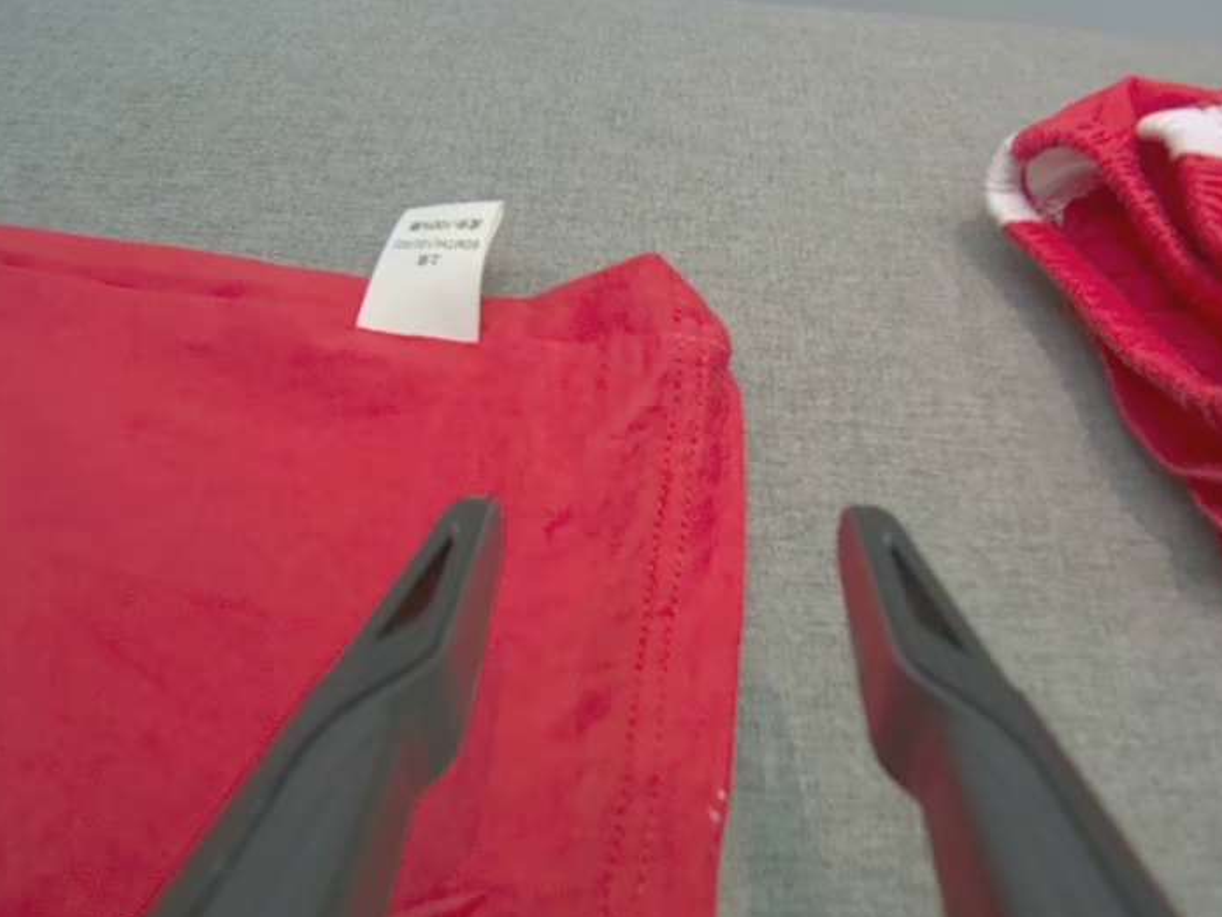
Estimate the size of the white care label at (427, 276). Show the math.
Actual span ~ 2.8 cm
Edge pixels: (416, 335), (441, 205)
Span in pixels = sqrt((441 - 416)**2 + (335 - 205)**2) = 132 px
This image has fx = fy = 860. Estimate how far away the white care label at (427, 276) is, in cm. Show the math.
Distance = focal length * actual span / span in pixels = 860 * 2.8 / 132 = 18.2 cm
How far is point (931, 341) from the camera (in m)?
0.192
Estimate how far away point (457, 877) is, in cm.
12.0
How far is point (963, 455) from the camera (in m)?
0.175
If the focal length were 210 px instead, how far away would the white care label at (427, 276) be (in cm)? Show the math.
Distance = focal length * actual span / span in pixels = 210 * 2.8 / 132 = 4.5 cm
